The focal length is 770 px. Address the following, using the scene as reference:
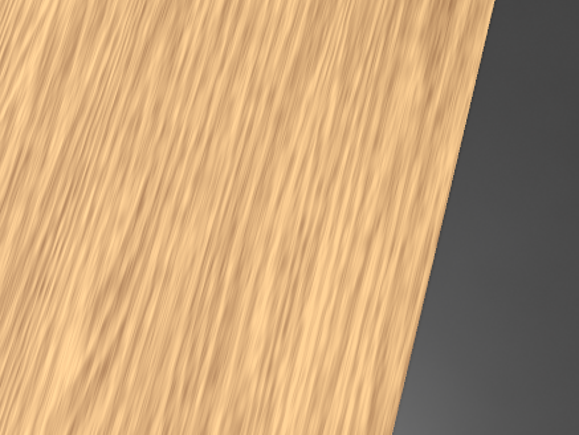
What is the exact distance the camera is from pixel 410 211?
0.21 metres

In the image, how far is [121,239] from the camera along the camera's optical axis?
0.696 feet

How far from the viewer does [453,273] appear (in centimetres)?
20.4

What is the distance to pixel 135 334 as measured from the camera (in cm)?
20.6

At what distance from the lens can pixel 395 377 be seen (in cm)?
19.9

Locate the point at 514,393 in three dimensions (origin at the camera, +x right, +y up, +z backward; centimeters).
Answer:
(5.9, -4.6, -19.6)

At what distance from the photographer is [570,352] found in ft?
0.65

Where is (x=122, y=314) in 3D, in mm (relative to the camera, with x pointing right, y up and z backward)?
(-44, -26, -207)

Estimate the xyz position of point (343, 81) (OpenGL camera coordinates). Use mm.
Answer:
(15, 38, -217)

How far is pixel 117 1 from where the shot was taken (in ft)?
0.74

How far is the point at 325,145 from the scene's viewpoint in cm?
21.4

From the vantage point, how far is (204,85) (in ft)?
0.72
